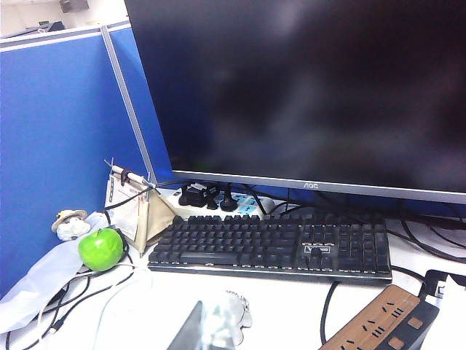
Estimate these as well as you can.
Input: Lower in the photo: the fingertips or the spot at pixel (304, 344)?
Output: In the photo, the spot at pixel (304, 344) appears lower than the fingertips.
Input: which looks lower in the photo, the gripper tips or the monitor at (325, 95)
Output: In the photo, the gripper tips appear lower than the monitor at (325, 95).
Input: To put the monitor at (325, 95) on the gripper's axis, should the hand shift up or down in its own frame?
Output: Move down.
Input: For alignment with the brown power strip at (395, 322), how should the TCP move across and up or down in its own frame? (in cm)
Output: It's 20.2cm to the right and 29.3cm down.
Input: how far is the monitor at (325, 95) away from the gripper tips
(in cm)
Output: The fingertips are 42.0cm from the monitor at (325, 95).
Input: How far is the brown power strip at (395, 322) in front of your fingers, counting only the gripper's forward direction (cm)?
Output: Around 19.9cm to go.
